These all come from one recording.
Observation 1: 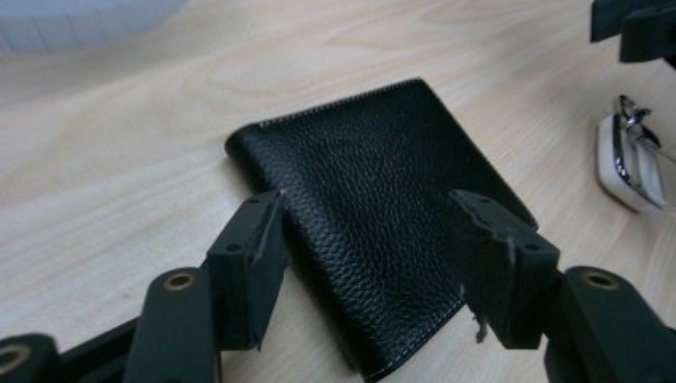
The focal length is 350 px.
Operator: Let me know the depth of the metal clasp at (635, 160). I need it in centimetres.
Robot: 21.9
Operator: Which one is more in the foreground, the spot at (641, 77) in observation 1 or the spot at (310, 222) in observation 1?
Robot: spot at (310, 222) in observation 1
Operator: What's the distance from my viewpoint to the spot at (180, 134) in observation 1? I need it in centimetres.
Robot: 13.3
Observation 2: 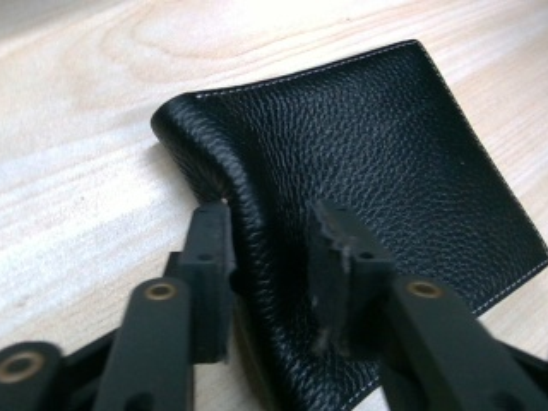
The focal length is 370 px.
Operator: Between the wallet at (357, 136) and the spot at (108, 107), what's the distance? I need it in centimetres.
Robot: 8.1
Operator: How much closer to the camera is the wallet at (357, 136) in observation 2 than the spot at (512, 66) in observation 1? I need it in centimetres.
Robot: 12.6
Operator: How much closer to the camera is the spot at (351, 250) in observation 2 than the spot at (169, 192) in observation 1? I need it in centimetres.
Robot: 4.8
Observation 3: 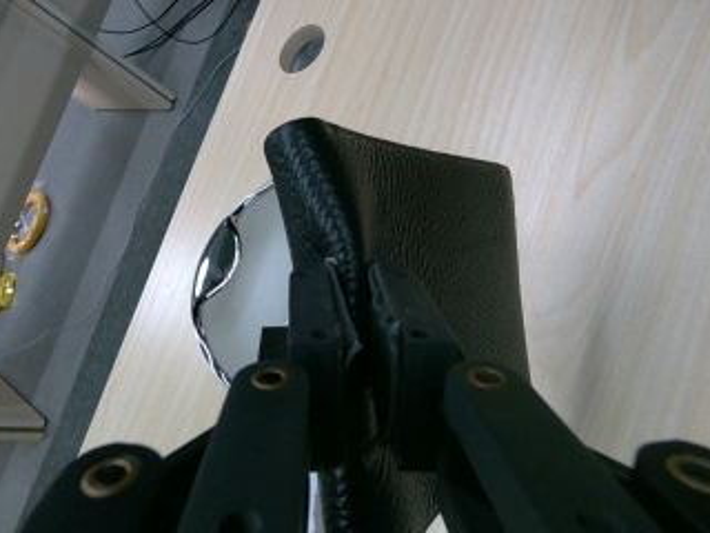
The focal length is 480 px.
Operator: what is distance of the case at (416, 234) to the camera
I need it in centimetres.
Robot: 14.3
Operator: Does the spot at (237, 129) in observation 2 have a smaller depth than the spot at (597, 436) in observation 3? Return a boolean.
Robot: True
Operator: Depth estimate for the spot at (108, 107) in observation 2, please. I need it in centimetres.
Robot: 11.4
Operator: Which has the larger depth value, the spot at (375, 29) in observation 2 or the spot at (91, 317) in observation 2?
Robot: spot at (375, 29) in observation 2
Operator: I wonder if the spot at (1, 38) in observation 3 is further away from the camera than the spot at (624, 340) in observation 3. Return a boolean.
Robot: True
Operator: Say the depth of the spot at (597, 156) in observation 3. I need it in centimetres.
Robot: 28.0
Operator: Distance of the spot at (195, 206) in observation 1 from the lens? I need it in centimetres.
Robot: 12.3
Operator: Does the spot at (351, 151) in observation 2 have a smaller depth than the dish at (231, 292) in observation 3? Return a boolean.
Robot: True
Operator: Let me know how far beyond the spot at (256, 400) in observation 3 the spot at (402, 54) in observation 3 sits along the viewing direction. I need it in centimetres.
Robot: 30.6
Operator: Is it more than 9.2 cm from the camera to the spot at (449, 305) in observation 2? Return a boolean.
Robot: False
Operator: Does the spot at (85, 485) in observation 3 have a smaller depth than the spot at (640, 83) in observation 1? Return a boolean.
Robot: True
